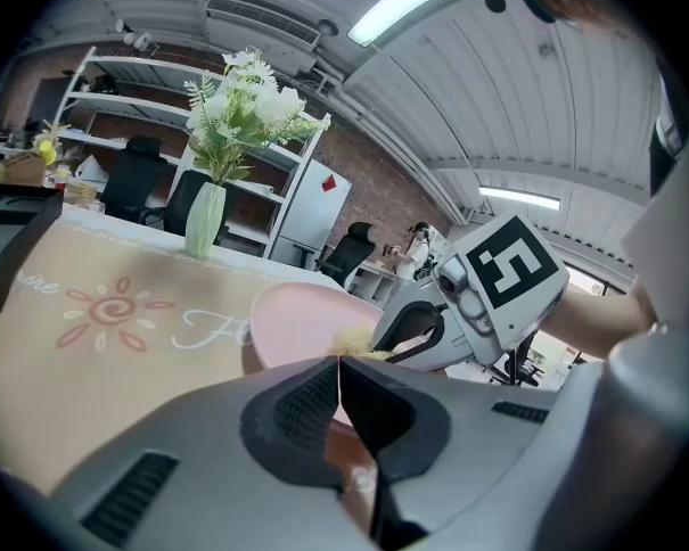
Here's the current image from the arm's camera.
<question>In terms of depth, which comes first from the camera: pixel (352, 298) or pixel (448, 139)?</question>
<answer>pixel (352, 298)</answer>
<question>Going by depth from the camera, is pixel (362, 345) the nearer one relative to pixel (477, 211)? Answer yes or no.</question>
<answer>yes</answer>
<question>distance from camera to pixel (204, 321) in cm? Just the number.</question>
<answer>13.9</answer>
